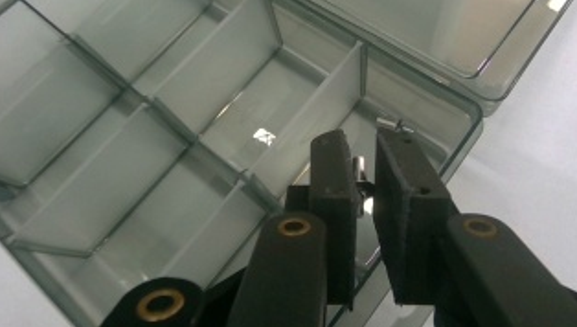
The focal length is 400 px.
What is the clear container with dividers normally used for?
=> It is normally used for storing and sorting small items in separate compartments.
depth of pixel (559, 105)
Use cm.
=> 16.1 cm
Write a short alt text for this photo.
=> A black gripper holds a small shiny metal piece over a clear plastic organizer with compartments.
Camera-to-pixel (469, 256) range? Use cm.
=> 6.1 cm
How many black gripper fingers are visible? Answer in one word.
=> Two
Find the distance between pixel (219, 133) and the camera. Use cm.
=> 18.3 cm
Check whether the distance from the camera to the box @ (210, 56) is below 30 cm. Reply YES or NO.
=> YES
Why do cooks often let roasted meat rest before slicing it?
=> Resting helps the meat hold on to more of its juices when it is cut.
